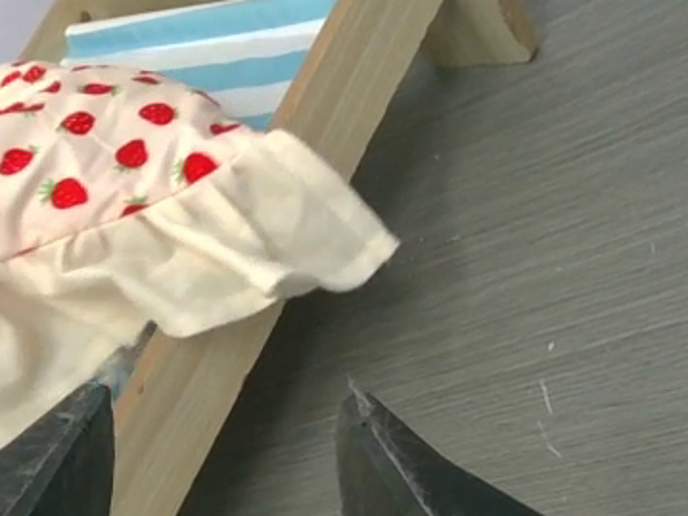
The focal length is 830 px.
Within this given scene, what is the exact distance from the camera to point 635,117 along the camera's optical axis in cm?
44.1

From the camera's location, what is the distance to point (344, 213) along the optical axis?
36.7cm

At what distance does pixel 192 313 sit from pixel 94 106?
0.405 feet

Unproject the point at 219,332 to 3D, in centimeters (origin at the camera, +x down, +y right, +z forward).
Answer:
(3.4, -5.8, 37.5)

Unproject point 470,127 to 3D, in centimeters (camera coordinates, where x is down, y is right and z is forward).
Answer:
(-7.5, 7.1, 50.1)

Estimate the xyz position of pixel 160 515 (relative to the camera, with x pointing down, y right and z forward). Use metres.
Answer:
(0.116, -0.083, 0.361)

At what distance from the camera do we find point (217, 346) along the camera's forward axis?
0.38 meters

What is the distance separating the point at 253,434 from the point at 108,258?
15.7 cm

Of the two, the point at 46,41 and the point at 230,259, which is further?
the point at 46,41

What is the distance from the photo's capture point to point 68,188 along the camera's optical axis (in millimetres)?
379

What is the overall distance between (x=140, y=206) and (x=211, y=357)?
0.08 metres

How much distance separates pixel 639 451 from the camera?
35.2cm

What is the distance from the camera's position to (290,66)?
468 mm

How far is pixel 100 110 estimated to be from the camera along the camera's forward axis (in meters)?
0.40

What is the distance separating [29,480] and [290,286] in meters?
0.27

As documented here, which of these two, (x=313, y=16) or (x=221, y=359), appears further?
(x=313, y=16)

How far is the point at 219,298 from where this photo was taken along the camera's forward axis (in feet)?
1.18

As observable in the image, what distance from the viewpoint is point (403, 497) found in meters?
0.09

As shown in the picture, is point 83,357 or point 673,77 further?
point 673,77

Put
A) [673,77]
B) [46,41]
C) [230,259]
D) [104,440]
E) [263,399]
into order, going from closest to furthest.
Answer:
[104,440], [230,259], [673,77], [263,399], [46,41]

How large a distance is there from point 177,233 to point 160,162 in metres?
0.04

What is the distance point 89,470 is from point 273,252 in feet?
0.80

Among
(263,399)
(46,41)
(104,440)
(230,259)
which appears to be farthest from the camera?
(46,41)
